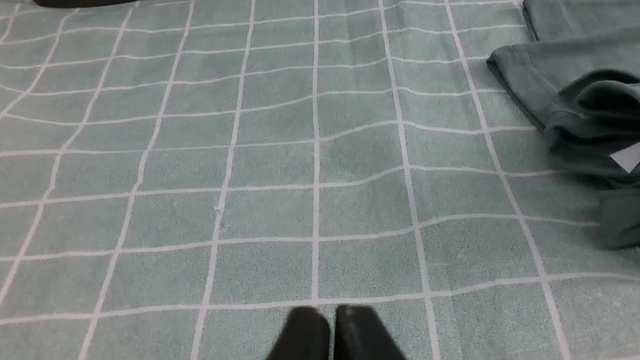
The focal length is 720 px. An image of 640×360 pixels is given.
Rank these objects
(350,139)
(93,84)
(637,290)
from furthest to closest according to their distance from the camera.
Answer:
(93,84) → (350,139) → (637,290)

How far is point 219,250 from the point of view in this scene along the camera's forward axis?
330 mm

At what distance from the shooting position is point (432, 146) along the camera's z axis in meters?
0.379

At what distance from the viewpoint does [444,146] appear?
14.90 inches

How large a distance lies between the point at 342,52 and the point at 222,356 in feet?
0.811

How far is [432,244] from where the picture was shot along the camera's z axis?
320 millimetres

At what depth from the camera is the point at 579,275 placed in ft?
0.977

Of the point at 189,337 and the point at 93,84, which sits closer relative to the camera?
the point at 189,337

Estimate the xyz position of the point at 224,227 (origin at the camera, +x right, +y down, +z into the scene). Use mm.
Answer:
(-46, 23, 342)

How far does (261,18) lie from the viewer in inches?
20.53

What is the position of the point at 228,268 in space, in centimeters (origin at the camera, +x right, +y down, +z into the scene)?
(-4.1, 4.0, 32.0)

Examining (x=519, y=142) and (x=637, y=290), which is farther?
(x=519, y=142)

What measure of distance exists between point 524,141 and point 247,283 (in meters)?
0.167

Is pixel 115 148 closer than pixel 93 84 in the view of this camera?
Yes

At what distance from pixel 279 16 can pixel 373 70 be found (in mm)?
110

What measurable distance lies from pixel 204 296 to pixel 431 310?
0.316 ft

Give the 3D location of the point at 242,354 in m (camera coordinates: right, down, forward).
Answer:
(-0.030, 0.068, 0.282)

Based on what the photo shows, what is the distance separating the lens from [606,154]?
0.330 metres

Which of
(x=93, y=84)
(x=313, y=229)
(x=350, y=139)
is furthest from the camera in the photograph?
(x=93, y=84)

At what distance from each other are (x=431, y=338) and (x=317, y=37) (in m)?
0.268

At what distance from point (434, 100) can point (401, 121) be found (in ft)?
0.096

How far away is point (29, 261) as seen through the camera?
336 millimetres

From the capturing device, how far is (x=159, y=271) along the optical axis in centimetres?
32.2
